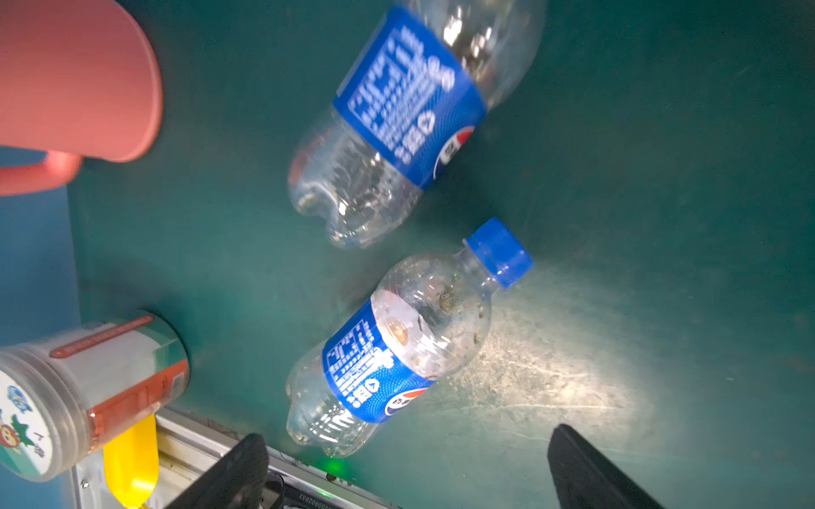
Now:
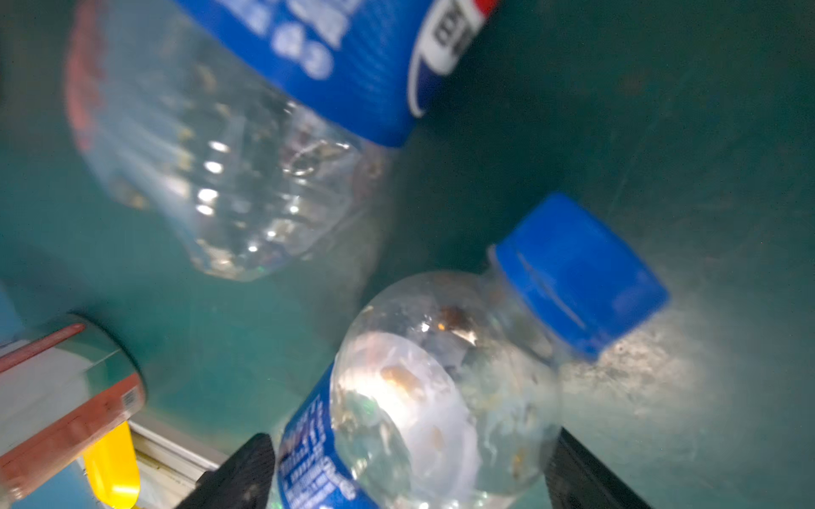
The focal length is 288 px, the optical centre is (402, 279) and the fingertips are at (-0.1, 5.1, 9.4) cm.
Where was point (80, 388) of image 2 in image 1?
[150, 363]
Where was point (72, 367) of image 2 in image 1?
[147, 347]
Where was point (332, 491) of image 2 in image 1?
[378, 367]
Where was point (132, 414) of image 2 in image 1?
[173, 398]
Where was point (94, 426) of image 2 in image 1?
[152, 399]
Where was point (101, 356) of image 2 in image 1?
[166, 341]
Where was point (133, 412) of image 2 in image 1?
[175, 396]
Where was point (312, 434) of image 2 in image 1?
[361, 340]
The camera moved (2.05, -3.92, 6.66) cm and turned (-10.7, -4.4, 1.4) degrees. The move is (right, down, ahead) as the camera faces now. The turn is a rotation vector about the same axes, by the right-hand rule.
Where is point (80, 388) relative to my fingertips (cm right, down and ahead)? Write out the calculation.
In image 1: (150, 363)
Lens distortion: small
With the camera's turn undone = (150, 363) rotated by (10.7, 4.4, -1.4) degrees = (196, 309)
Disparity in x = 196 - 80 = 116 px
Pixels from centre = 196 - 402 = -206 px
Depth = (focal length * move right - pixels from centre * move ahead) / disparity = (288 * 2.05 - (-206) * 6.66) / 116 = (590.4 - (-1371.96)) / 116 = 1962.36 / 116 = 16.9 cm
Right of the camera ~ -19.0 cm
Down from the camera ~ 5.8 cm
Offset = (right, down, depth) - fingertips = (-19.0, 5.8, 16.9) - (-0.1, 5.1, 9.4) = (-18.9, 0.7, 7.5) cm
Between the fingers? no
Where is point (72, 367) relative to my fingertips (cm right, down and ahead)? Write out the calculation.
In image 1: (147, 347)
Lens distortion: small
With the camera's turn undone = (147, 347) rotated by (10.7, 4.4, -1.4) degrees = (191, 295)
Disparity in x = 191 - 72 = 119 px
Pixels from centre = 191 - 402 = -211 px
Depth = (focal length * move right - pixels from centre * move ahead) / disparity = (288 * 2.05 - (-211) * 6.66) / 119 = (590.4 - (-1405.26)) / 119 = 1995.66 / 119 = 16.8 cm
Right of the camera ~ -19.3 cm
Down from the camera ~ 4.7 cm
Offset = (right, down, depth) - fingertips = (-19.3, 4.7, 16.8) - (-0.1, 5.1, 9.4) = (-19.2, -0.4, 7.4) cm
Between the fingers? no
